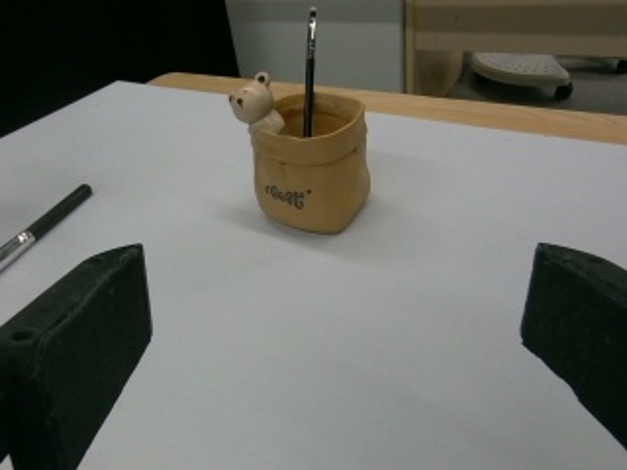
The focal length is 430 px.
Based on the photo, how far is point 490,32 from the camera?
131.4cm

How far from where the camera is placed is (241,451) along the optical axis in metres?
0.19

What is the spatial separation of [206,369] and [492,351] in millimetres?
149

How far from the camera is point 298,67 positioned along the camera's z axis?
1.64 meters

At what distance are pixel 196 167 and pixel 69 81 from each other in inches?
37.55

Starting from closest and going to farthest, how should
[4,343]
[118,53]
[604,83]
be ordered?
[4,343] → [118,53] → [604,83]

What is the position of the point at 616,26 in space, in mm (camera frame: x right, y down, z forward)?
(804, -555, 1157)

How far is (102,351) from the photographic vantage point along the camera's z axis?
7.2 cm

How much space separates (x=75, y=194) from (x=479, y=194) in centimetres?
34.4

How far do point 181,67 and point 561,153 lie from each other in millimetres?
1342

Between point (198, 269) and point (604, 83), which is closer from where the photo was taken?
point (198, 269)

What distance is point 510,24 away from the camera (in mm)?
1277

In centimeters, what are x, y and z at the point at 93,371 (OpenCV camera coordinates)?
(-3.7, 2.3, 6.9)

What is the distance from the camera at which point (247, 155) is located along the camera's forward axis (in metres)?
0.41

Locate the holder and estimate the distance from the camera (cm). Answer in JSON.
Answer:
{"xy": [310, 159], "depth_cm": 26.1}

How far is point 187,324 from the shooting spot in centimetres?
25.4

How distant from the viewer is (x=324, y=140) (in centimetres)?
25.3

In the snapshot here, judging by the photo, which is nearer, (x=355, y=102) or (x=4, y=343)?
(x=4, y=343)
